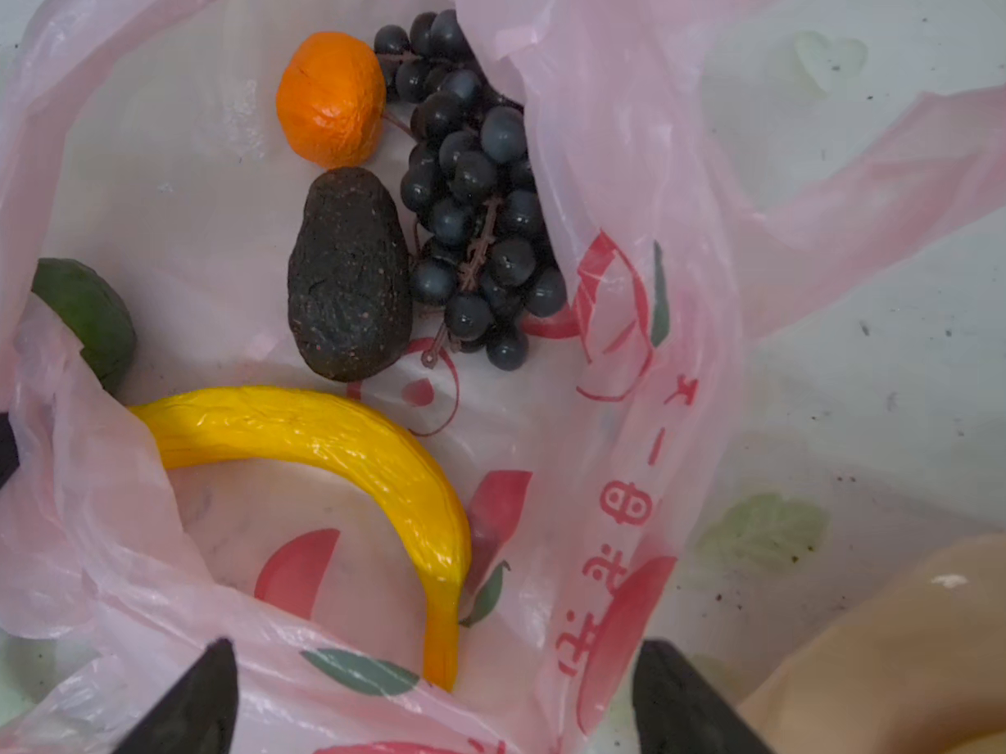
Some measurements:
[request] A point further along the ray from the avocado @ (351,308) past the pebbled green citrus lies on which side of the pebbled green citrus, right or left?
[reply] left
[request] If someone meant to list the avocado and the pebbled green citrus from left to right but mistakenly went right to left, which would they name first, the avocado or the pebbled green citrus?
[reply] the avocado
